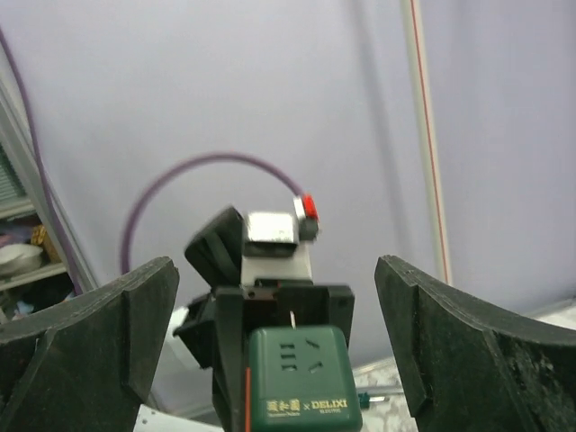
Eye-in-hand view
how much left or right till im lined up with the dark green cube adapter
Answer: right: 1.2 centimetres
